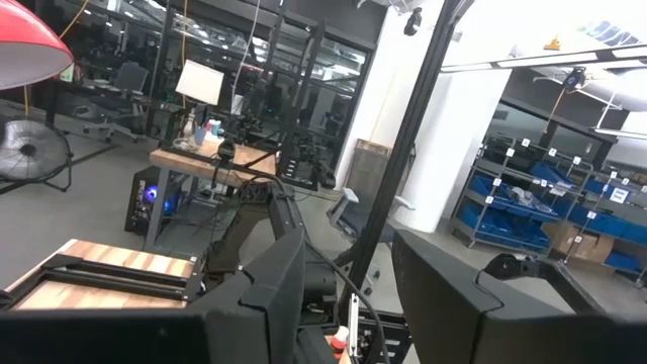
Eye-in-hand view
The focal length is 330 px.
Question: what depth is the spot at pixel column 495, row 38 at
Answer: Somewhere near 347.2 centimeters.

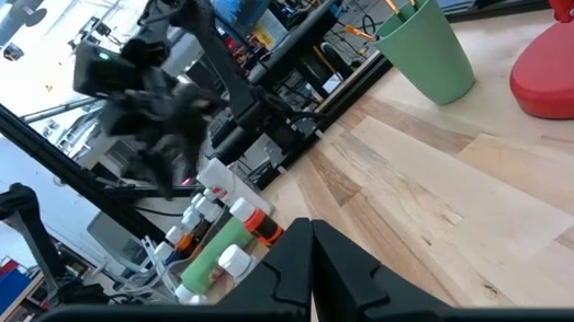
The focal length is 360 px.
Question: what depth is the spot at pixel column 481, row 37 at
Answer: Somewhere near 53.7 centimeters.

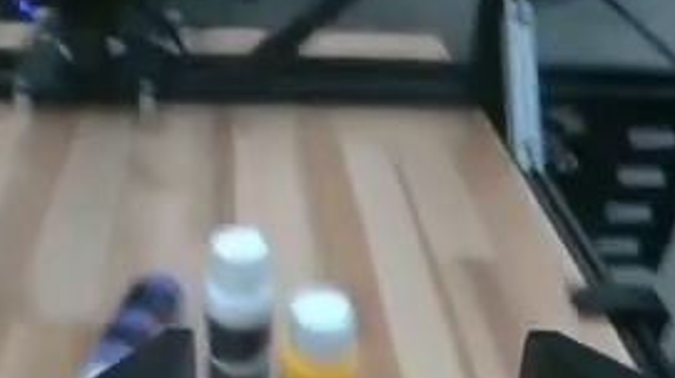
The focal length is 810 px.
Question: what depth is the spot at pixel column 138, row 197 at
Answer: Somewhere near 58.6 centimeters.

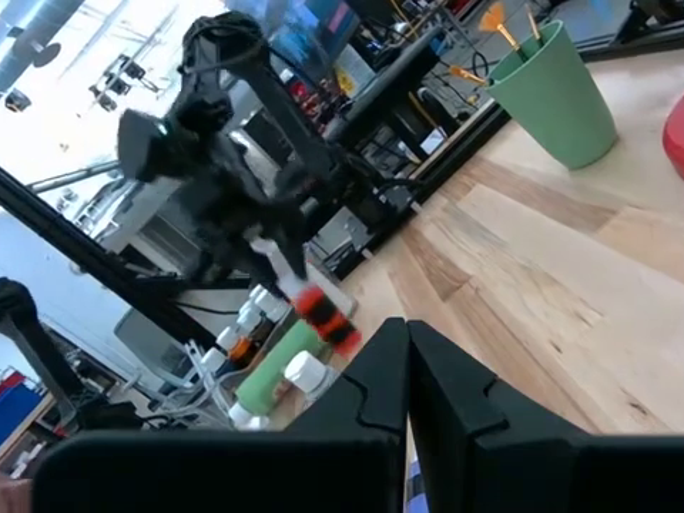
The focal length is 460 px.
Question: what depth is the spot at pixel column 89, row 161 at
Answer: Somewhere near 447.2 centimeters.

